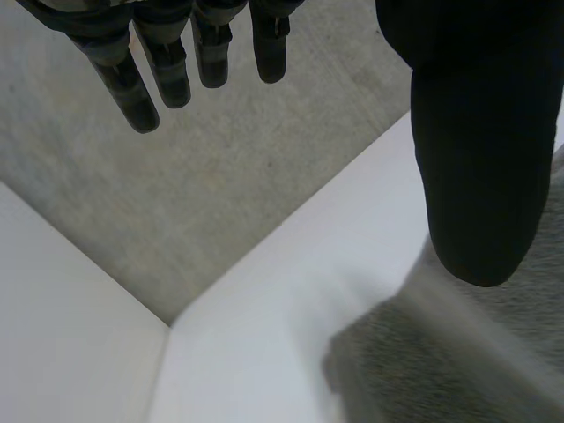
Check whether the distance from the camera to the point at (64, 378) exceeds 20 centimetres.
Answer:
Yes.
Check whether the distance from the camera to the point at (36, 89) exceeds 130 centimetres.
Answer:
No.
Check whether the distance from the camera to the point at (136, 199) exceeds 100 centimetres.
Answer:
No.
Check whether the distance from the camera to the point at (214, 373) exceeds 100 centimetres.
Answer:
No.
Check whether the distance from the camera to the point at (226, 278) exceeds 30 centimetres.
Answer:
Yes.
